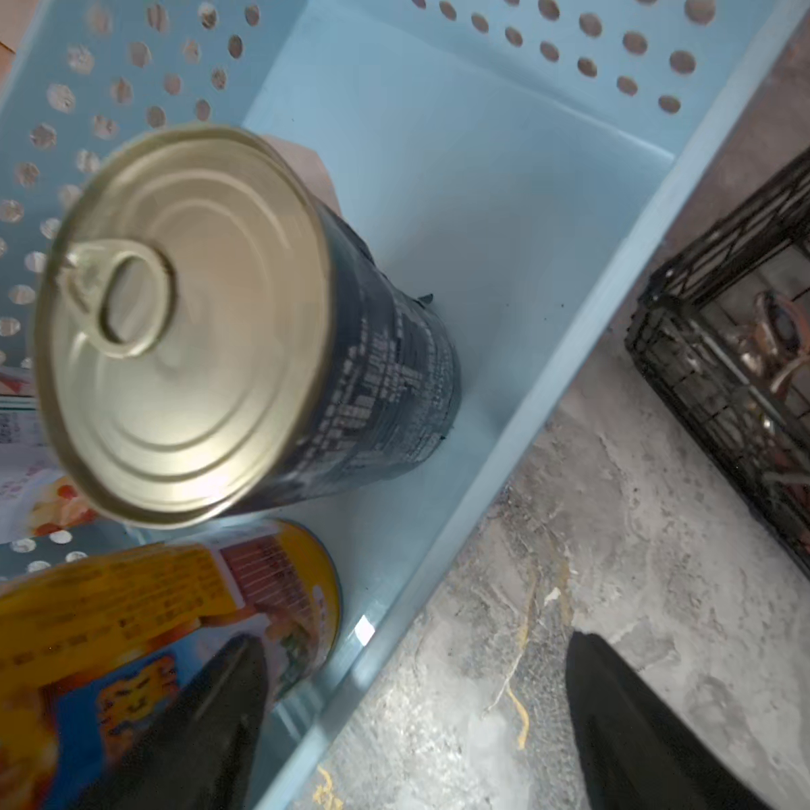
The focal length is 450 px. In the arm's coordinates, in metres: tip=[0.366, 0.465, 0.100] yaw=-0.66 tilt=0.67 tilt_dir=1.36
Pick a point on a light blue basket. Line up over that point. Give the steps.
Light blue basket: at (515, 142)
Going straight down, the gripper lands at: (491, 573)
Error right in the picture: about 0.013 m
Error up in the picture: about 0.157 m
Picture right, in the arm's axes = (cos(yaw), sin(yaw)) = (cos(-0.66), sin(-0.66)) = (0.790, -0.613)
Picture up, in the arm's axes = (-sin(yaw), cos(yaw)) = (0.613, 0.790)
Move = error right * picture right + error up * picture up = 0.013 * (0.790, -0.613) + 0.157 * (0.613, 0.790) = (0.107, 0.116) m
New position = tip + move = (0.366, 0.465) + (0.107, 0.116) = (0.473, 0.581) m
Distance to move = sqrt(0.107^2 + 0.116^2) = 0.158 m
Lined up before moving (within 0.02 m)? 0.158 >= 0.02, so no
